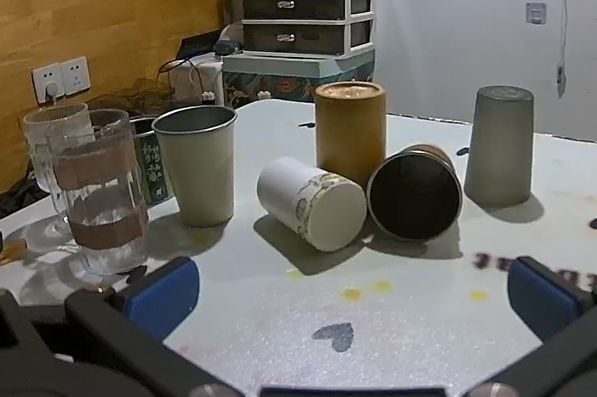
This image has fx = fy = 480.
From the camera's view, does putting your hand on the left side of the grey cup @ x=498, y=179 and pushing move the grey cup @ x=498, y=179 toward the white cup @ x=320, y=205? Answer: no
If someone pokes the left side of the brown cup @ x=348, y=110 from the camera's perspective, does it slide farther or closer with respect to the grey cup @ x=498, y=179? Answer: closer
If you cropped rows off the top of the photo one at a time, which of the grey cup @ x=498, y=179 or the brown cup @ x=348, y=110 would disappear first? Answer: the brown cup
